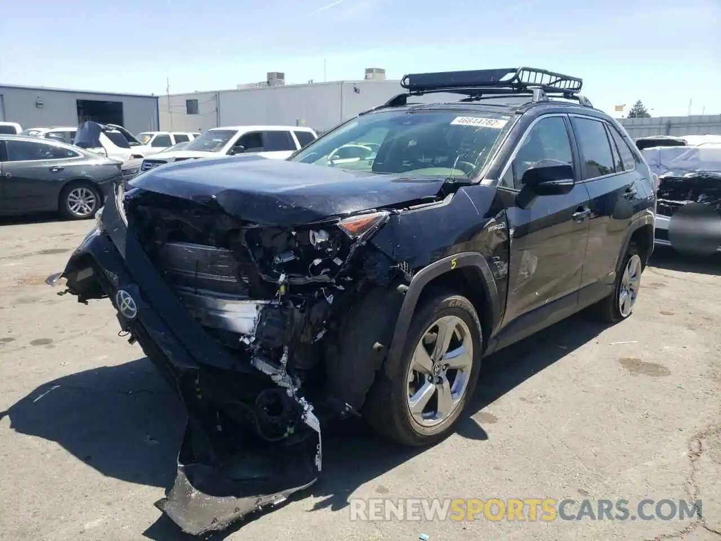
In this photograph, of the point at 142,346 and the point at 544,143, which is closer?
the point at 142,346

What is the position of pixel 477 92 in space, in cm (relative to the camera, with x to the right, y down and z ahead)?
(98, -149, 505)

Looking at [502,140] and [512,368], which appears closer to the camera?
[502,140]

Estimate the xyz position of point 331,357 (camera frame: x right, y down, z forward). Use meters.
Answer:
(-0.14, 0.43, 2.97)

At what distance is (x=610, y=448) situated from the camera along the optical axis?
3.59 metres

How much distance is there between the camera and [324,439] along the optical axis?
139 inches

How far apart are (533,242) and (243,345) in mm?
2043

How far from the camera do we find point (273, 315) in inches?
112

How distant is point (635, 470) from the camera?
3361 mm

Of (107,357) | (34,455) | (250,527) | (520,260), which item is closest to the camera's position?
(250,527)

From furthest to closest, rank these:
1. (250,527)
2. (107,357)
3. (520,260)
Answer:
(107,357), (520,260), (250,527)

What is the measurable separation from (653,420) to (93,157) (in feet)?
36.8

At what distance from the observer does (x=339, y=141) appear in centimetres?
473

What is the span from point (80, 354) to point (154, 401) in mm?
1143

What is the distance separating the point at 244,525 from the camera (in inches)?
108

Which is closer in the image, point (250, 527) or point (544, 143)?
point (250, 527)

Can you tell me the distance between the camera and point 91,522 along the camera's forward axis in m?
2.73

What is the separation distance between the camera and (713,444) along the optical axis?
3682mm

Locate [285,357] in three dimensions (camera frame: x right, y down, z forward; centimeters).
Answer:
(-36, 41, 288)

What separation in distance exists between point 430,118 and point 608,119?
2016 mm

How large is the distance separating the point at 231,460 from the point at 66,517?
770 millimetres

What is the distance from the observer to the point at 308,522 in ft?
9.17

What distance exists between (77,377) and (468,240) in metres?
2.89
